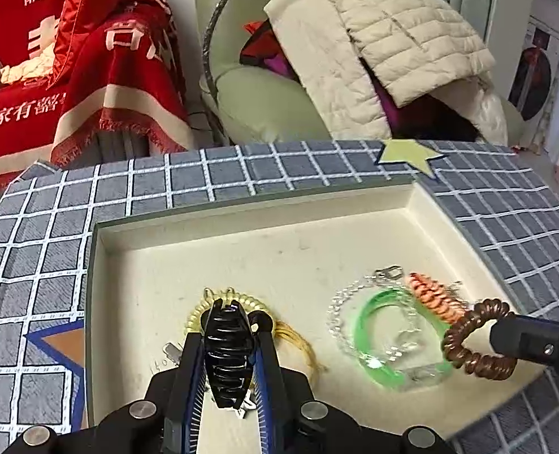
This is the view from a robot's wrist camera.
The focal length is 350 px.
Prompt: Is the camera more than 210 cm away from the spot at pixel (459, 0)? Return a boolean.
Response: false

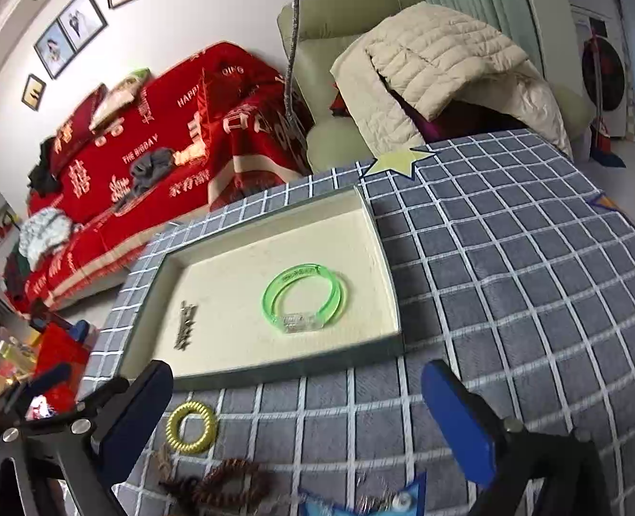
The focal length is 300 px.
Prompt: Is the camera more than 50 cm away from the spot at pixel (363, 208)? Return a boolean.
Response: false

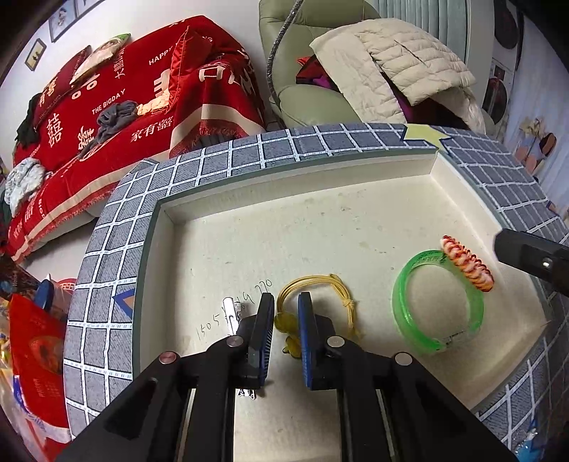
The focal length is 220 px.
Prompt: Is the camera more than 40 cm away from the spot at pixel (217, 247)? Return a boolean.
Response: false

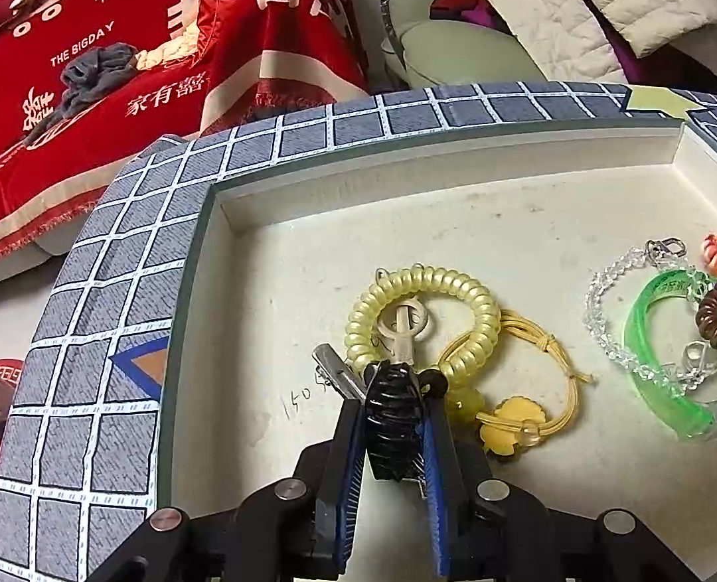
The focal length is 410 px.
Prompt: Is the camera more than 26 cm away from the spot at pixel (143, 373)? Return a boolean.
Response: false

